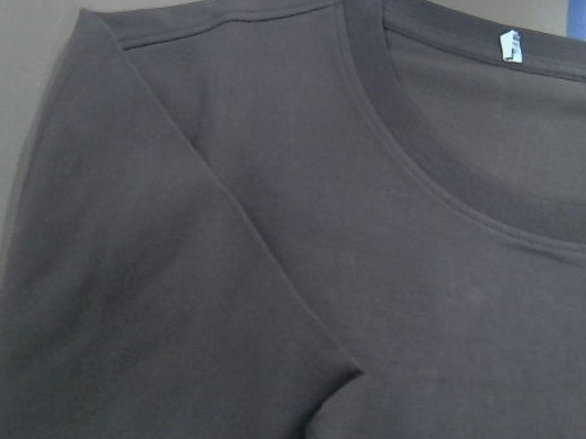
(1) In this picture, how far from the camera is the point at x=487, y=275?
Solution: 23.3 cm
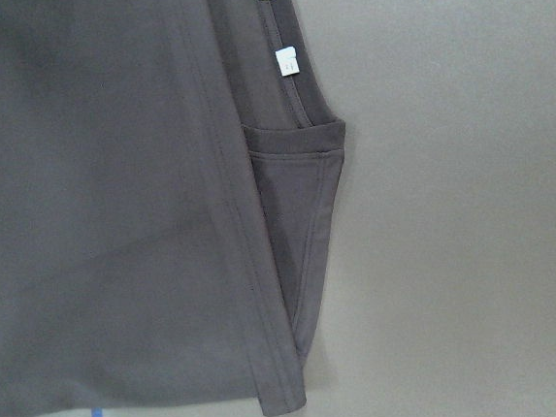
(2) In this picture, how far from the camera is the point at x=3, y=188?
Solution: 37.4 cm
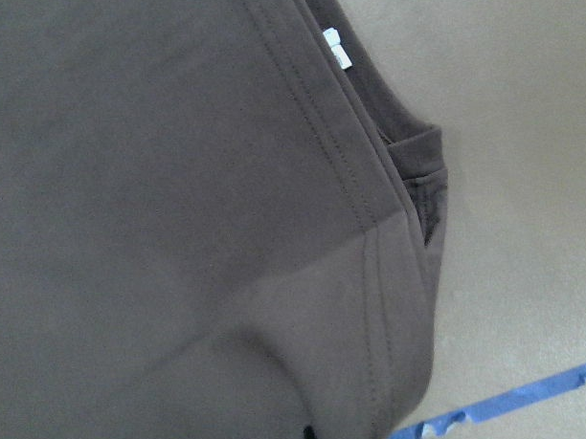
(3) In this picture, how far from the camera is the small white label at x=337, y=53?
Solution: 20.8 cm
